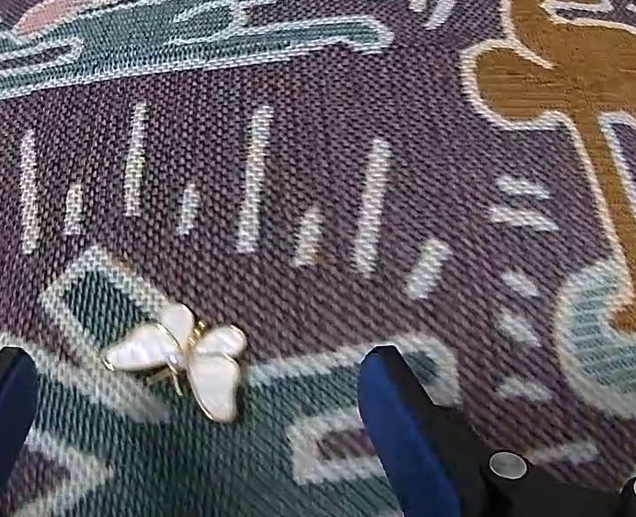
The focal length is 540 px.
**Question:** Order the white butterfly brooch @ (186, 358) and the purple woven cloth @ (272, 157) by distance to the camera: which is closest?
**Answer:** The white butterfly brooch

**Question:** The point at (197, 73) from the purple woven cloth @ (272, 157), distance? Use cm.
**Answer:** 5.6 centimetres

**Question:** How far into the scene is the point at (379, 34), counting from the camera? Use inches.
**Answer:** 8.7 inches

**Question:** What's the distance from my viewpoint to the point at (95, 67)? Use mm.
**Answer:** 212 millimetres

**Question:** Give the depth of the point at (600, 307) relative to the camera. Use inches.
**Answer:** 6.5 inches

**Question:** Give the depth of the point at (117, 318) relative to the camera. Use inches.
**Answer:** 6.3 inches

